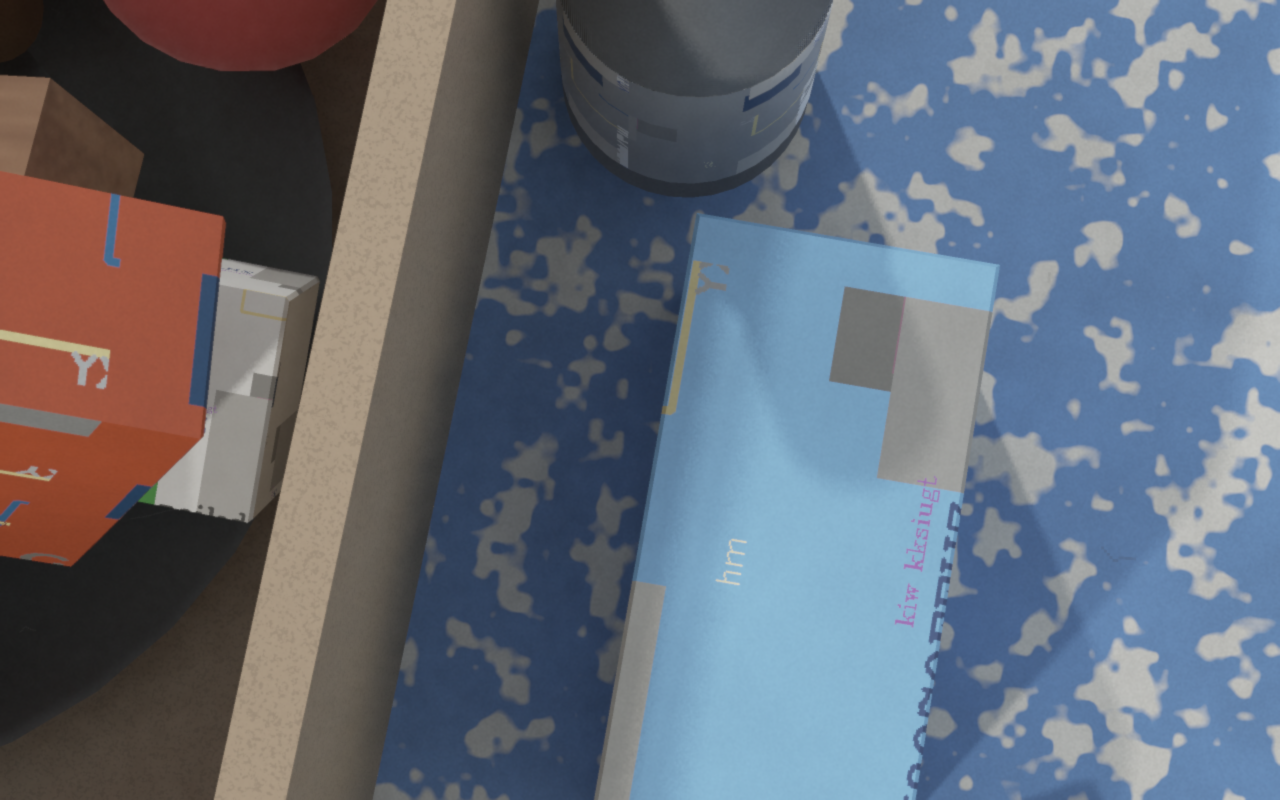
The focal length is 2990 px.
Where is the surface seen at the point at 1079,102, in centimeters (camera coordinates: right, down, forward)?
(10.2, -6.9, 69.4)

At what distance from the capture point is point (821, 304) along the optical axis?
605 mm

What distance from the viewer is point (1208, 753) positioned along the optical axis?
0.672 meters

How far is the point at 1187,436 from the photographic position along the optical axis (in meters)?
0.683

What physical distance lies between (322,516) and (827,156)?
8.74 inches

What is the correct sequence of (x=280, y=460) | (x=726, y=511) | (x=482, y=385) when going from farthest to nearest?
1. (x=482, y=385)
2. (x=280, y=460)
3. (x=726, y=511)

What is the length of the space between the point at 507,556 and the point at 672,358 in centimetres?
9.3

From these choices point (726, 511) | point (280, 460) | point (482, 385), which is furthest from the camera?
point (482, 385)

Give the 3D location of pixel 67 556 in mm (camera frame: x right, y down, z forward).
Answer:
(-111, 30, 578)

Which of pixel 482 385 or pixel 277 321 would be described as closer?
pixel 277 321

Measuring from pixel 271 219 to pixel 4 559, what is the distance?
0.315 feet

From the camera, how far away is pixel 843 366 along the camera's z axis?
603mm

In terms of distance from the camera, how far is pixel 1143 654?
67.5 centimetres

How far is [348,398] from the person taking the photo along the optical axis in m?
0.511

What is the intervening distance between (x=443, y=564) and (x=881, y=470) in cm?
12.3

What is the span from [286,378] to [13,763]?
116 mm

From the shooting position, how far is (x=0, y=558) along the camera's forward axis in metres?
0.665

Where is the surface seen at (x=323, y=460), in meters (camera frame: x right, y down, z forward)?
(-0.054, 0.010, 0.509)

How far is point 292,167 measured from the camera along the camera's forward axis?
2.182ft

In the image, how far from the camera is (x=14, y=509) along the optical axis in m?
0.550

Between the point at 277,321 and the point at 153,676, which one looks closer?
the point at 277,321

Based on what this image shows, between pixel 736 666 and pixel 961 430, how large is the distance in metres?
0.066

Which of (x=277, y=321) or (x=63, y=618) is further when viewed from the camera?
(x=63, y=618)
